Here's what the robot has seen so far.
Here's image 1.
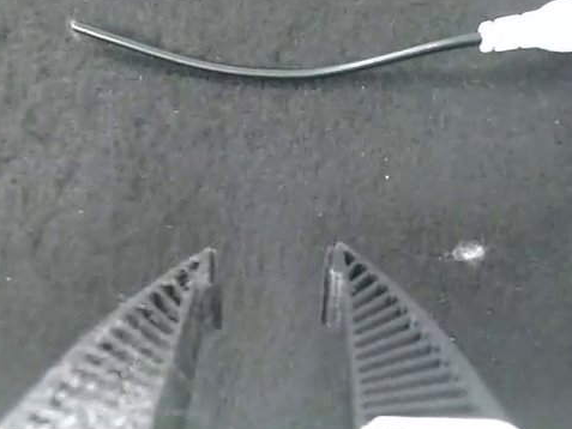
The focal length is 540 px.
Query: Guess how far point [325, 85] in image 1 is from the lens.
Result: roughly 6.7 inches
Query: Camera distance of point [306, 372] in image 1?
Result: roughly 6.1 inches
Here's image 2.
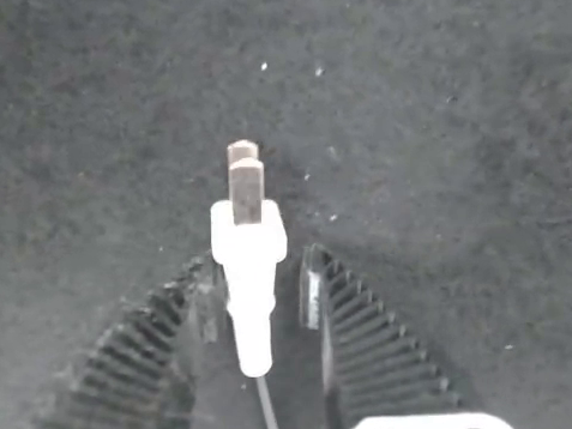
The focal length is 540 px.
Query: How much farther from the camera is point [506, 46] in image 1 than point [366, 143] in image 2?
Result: 1.4 inches
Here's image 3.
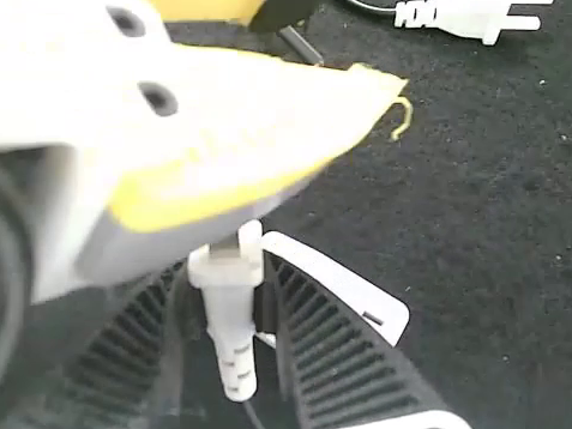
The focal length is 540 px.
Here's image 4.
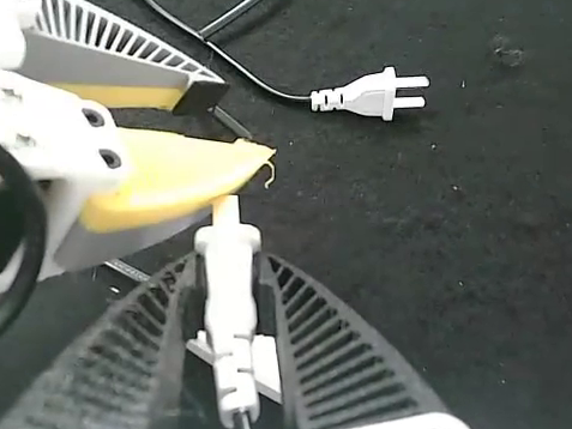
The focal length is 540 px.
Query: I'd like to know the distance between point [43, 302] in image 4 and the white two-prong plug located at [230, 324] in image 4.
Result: roughly 4.5 inches
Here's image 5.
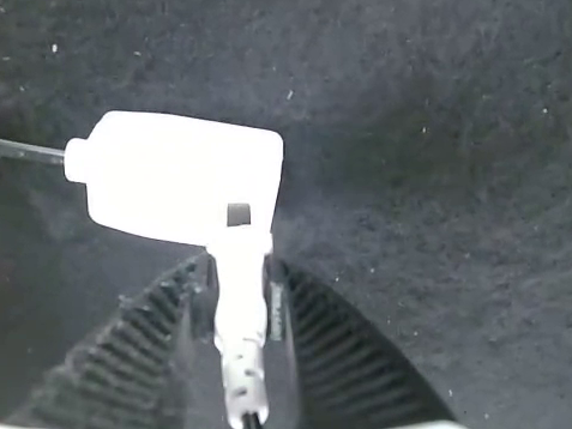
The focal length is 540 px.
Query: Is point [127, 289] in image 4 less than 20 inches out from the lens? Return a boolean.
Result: true
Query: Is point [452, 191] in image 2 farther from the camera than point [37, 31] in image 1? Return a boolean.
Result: false
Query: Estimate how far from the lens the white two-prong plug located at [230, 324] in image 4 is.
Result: roughly 4.6 inches
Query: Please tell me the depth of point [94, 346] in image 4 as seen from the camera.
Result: roughly 3.7 inches
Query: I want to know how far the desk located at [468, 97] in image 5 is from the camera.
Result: roughly 5.5 inches
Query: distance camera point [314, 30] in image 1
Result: roughly 6.9 inches
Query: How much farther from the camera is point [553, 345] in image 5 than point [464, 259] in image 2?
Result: 2.4 inches
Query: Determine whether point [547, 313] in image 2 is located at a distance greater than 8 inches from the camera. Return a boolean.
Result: false
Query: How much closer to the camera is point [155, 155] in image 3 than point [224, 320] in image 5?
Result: 2.4 inches
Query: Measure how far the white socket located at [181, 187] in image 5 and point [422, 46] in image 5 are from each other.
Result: roughly 2.7 inches
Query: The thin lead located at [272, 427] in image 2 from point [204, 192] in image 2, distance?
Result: roughly 2.6 inches
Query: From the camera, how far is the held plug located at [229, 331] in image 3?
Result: roughly 4.8 inches
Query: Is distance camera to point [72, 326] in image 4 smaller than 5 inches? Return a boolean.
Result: false
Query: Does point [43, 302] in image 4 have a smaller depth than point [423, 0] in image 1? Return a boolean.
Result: false
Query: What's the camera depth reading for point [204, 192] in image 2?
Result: roughly 4.7 inches
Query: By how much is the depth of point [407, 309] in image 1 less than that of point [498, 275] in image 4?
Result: 4.8 inches
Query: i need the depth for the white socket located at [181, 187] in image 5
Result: roughly 5.4 inches
